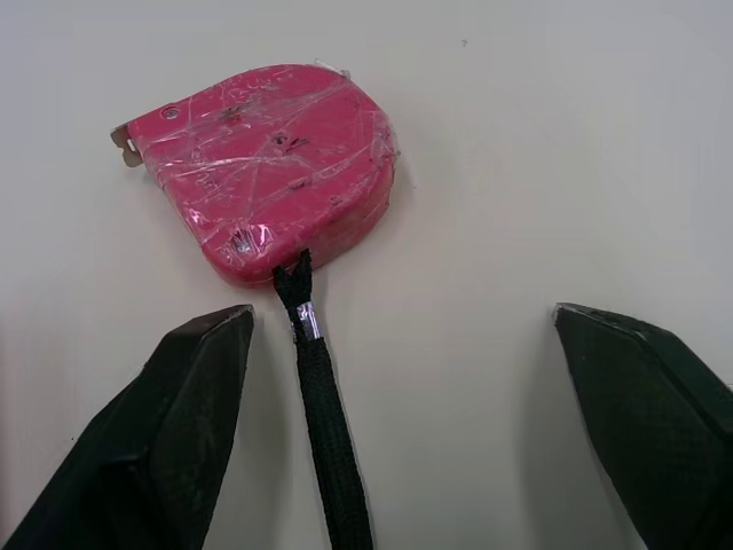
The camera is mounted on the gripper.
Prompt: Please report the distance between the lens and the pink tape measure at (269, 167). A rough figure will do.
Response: Roughly 11 cm

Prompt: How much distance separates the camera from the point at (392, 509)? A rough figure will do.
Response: Roughly 9 cm

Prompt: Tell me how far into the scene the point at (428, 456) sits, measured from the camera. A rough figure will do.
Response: Roughly 9 cm

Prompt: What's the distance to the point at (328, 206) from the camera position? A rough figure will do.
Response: Roughly 10 cm

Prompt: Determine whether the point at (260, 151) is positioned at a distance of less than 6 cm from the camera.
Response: Nope

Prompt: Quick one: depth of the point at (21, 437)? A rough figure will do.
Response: Roughly 10 cm

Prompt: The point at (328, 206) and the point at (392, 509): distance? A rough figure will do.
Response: Roughly 6 cm

